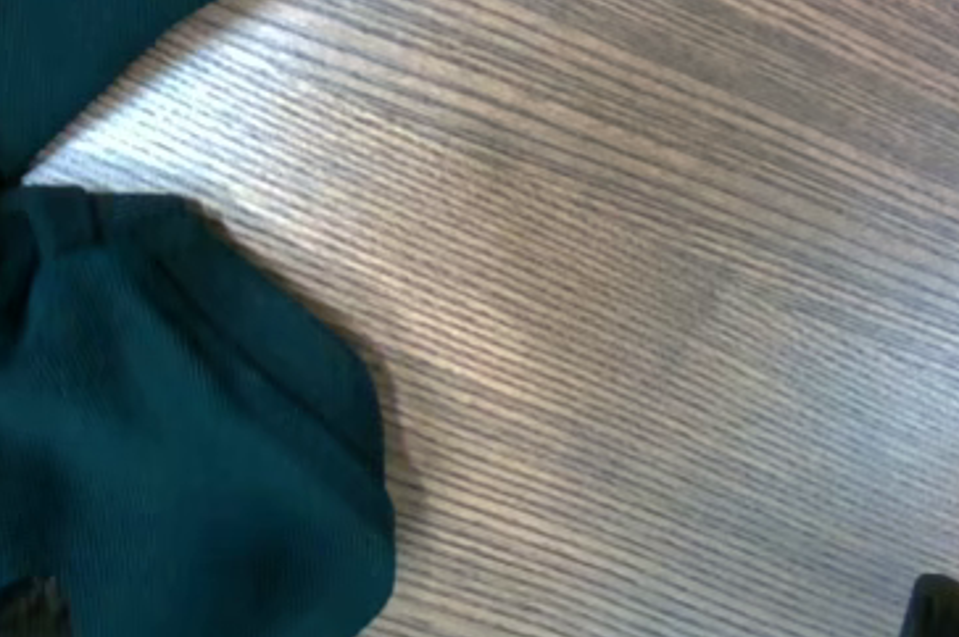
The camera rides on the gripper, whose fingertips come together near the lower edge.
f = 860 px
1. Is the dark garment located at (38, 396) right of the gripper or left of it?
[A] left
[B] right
A
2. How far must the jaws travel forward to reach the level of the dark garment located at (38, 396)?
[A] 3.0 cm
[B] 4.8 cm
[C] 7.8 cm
B
